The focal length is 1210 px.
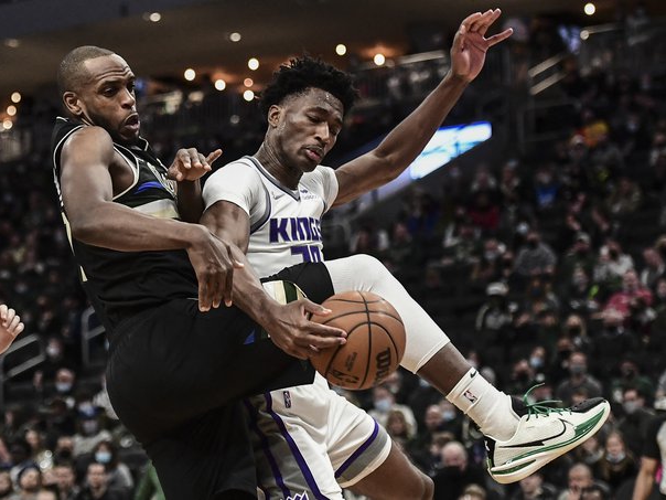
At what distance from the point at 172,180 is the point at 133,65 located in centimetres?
2484

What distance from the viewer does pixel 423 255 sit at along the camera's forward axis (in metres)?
17.1

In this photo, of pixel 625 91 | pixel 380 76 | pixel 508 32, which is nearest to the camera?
pixel 508 32

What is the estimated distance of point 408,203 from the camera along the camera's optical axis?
19.2 meters

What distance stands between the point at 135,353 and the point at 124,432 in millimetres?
10102

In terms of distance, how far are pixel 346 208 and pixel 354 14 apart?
6.18m

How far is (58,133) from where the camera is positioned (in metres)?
4.27

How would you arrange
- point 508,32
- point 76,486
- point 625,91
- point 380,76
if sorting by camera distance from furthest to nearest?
1. point 380,76
2. point 625,91
3. point 76,486
4. point 508,32

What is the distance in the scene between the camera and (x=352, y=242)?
1830 centimetres

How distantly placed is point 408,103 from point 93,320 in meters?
7.22

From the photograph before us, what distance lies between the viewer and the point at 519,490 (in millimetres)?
9782

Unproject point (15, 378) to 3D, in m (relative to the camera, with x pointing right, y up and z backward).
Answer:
(-4.93, -1.99, -18.82)

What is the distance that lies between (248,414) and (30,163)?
22076mm

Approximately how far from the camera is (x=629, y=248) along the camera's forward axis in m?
15.1

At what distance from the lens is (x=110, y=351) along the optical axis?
4.33 metres

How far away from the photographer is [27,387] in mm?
17975

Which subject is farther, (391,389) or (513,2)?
(513,2)

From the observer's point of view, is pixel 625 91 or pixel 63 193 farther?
pixel 625 91

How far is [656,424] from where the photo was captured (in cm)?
793

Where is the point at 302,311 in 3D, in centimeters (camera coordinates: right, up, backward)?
(-10, -19, -382)

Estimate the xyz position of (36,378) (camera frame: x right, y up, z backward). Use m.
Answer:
(-4.24, -1.83, -17.31)

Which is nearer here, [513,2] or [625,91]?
[625,91]

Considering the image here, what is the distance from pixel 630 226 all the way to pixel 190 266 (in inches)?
478
